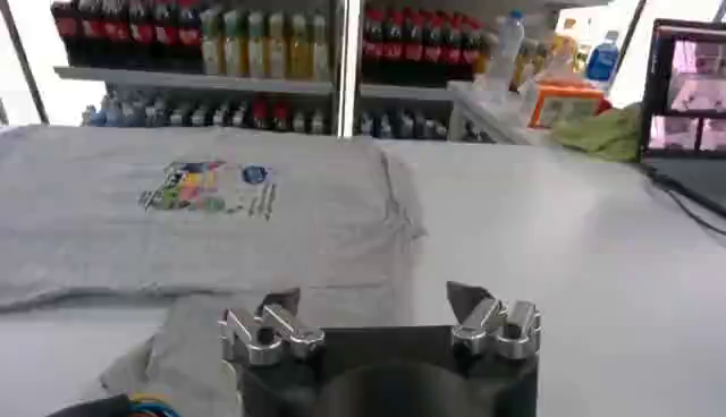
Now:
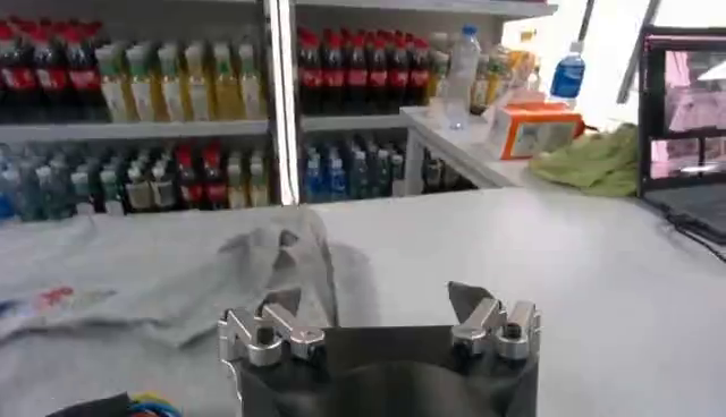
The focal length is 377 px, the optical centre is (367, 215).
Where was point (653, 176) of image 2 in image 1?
[651, 146]
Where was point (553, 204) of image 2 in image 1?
[559, 159]
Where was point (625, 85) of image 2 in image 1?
hidden
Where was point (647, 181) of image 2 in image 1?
[644, 149]
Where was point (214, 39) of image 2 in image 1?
[293, 10]
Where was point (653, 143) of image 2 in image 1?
[654, 118]
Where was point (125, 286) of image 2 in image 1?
[250, 167]
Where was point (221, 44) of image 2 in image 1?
[299, 15]
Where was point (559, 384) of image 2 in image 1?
[522, 243]
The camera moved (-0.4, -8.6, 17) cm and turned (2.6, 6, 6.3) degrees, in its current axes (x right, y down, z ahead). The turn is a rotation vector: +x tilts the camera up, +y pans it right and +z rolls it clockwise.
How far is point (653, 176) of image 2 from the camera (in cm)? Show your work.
In image 1: (651, 146)
Lens distortion: small
Corrected for the turn = (651, 146) rotated by (-2.6, -6, -6.3) degrees = (584, 141)
Disparity in x = 584 - 653 = -69 px
Pixels from centre = 584 - 367 = 217 px
Depth = (focal length * move right - pixels from centre * move ahead) / disparity = (377 * (-0.4) - 217 * 17) / (-69) = (-150.8 - 3689) / (-69) = -3839.8 / (-69) = 55.6 cm
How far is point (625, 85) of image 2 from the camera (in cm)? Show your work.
In image 1: hidden, so can't triangulate
Depth by eye ≈ 212.0 cm
